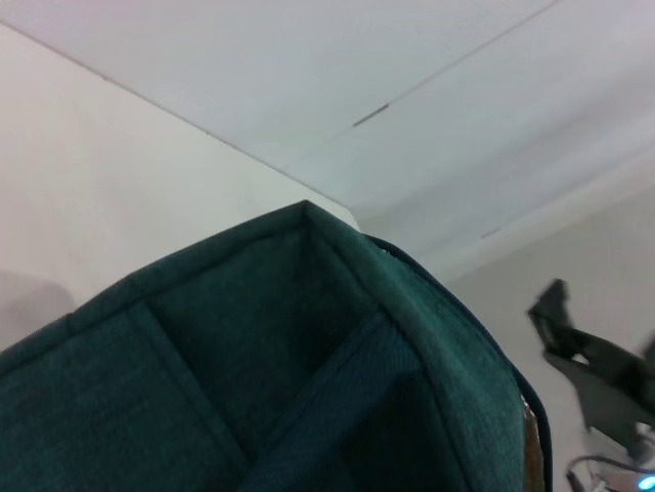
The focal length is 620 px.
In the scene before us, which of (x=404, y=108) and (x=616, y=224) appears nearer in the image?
(x=404, y=108)

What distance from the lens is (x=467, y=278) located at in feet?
5.224

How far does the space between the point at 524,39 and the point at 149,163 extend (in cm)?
39.2

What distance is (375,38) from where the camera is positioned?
533 millimetres

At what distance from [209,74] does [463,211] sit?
684 millimetres

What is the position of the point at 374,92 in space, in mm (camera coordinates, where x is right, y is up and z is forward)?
(52, 154, 615)

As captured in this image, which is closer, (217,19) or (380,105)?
(217,19)

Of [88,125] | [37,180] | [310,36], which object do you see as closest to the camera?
[37,180]

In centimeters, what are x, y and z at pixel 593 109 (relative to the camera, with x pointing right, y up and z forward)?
(37.3, 19.1, 86.3)

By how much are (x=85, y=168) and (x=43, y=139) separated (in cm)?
3.1

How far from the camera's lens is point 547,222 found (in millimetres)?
1410

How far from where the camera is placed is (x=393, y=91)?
2.056ft

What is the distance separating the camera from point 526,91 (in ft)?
2.412

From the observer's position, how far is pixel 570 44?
2.192 ft

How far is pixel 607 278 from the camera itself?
1.497 meters

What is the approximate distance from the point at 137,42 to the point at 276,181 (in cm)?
27.3

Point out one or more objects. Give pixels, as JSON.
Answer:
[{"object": "bag", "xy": [255, 369]}]

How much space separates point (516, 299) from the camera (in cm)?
155.3
